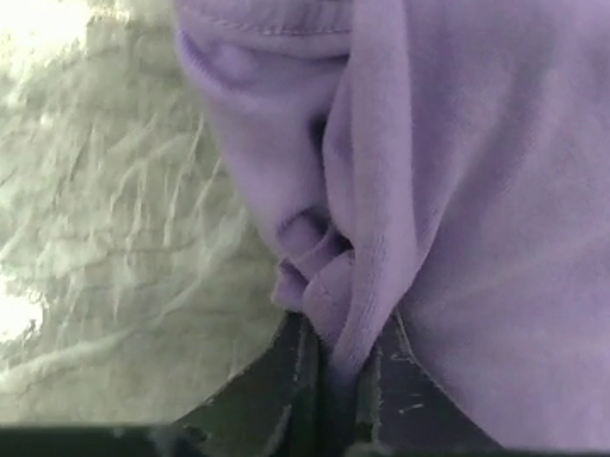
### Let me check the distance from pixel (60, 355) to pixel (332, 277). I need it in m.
roughly 0.062 m

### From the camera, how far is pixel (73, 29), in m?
roughly 0.132 m

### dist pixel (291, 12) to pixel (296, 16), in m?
roughly 0.001 m

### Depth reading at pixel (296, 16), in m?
roughly 0.130 m

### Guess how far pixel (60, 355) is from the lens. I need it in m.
roughly 0.146 m

